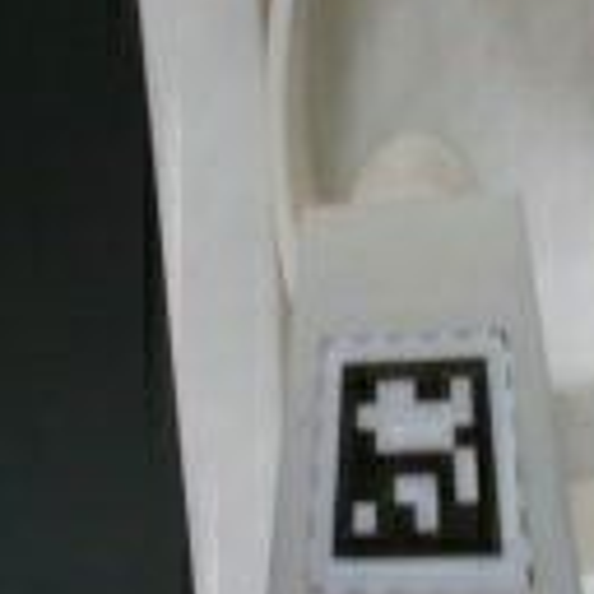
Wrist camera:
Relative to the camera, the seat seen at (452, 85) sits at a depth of 14.3cm.
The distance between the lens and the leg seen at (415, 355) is 9.0cm.
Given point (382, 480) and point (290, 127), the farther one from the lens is point (290, 127).
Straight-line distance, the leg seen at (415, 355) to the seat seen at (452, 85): 6.2cm.
